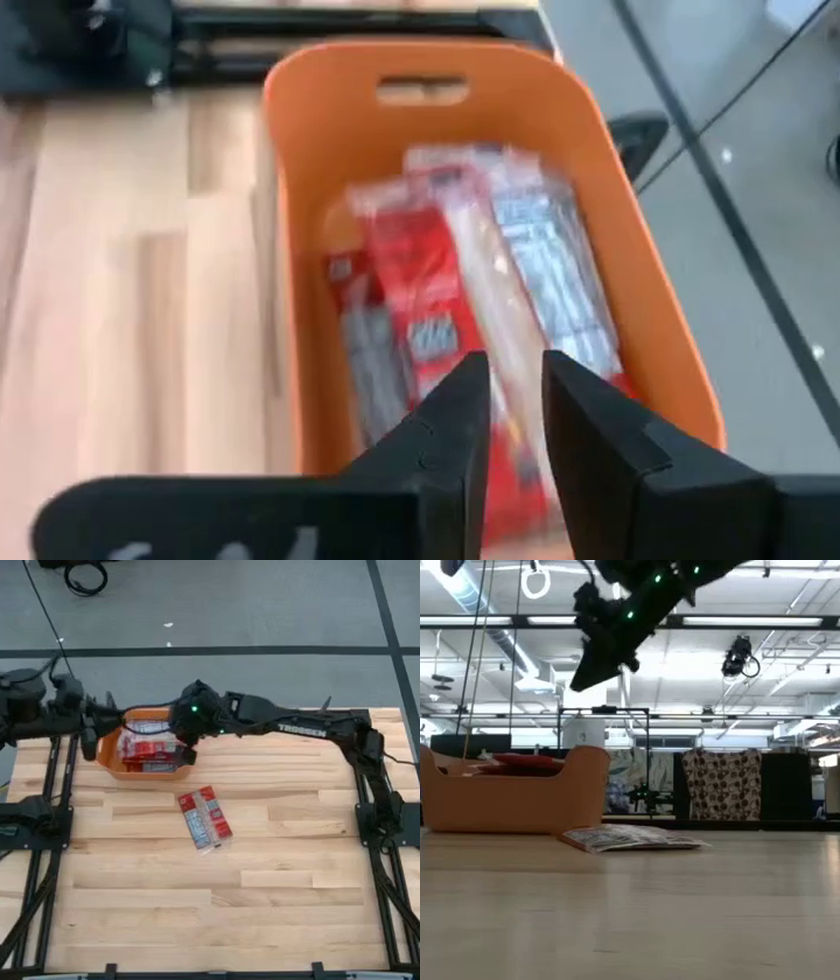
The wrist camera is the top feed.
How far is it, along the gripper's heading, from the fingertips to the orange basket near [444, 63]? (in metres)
About 0.244 metres
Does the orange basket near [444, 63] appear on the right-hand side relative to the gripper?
No
